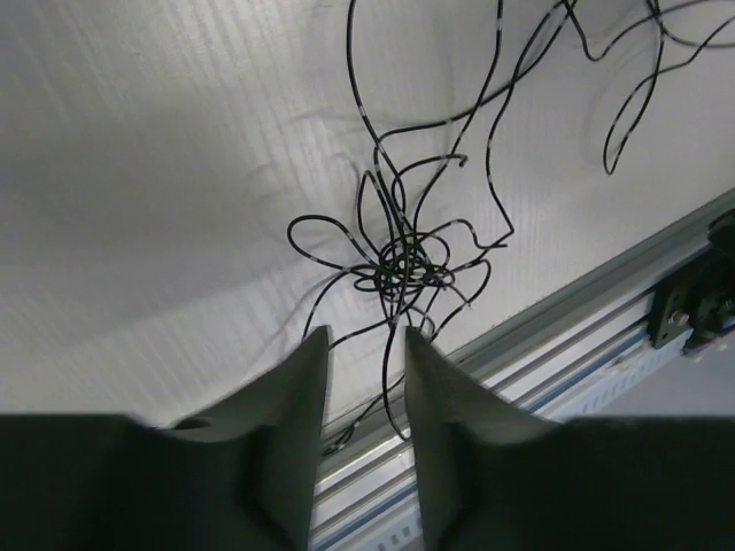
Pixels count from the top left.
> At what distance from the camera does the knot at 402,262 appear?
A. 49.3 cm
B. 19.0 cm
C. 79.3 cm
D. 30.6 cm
B. 19.0 cm
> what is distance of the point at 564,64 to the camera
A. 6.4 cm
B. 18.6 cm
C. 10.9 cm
B. 18.6 cm
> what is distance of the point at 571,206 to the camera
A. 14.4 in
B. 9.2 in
B. 9.2 in
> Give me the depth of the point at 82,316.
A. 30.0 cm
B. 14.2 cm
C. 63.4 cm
B. 14.2 cm
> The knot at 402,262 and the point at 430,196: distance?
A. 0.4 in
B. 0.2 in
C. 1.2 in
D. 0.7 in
C. 1.2 in
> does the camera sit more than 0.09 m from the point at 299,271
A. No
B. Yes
B. Yes
